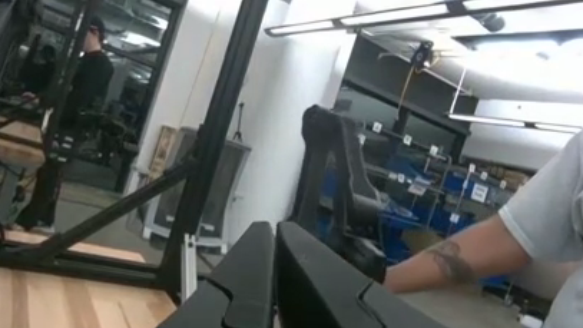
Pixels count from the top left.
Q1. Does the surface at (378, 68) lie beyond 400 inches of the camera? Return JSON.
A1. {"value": false}

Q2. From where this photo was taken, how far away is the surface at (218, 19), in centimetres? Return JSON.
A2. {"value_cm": 443.2}

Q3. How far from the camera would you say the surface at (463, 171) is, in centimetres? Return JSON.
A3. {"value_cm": 512.3}

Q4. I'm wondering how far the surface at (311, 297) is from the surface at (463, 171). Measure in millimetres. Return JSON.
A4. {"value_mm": 5355}

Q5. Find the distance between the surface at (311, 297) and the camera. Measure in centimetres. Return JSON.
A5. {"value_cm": 7.8}

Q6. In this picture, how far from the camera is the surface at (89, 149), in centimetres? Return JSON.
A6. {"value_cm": 226.2}

